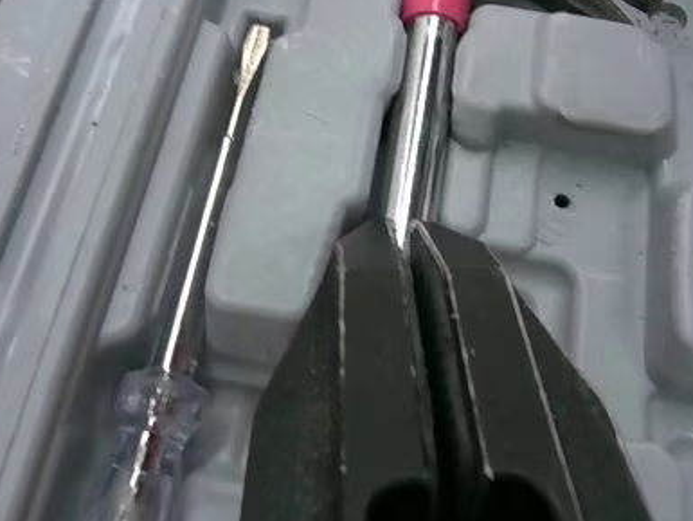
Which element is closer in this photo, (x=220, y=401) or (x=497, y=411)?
(x=497, y=411)

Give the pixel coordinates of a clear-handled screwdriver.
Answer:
(186, 330)

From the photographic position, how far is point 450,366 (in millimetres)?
67

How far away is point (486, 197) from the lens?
0.355 feet

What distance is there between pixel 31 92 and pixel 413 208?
0.06 m

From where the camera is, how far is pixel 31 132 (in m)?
0.10

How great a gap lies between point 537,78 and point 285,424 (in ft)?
0.23

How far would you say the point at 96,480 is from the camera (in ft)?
0.31

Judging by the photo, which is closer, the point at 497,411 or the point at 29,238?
the point at 497,411

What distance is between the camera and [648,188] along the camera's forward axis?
11.1cm

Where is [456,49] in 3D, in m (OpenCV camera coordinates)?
(0.018, -0.034, 0.112)

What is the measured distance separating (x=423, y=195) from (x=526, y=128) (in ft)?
0.07

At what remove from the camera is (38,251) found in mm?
94

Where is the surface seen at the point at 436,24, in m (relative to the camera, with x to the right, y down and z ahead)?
(0.014, -0.038, 0.111)

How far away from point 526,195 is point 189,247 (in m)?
0.05

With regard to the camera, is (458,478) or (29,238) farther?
(29,238)

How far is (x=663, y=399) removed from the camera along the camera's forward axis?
10.3 centimetres

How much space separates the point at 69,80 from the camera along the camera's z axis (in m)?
0.10
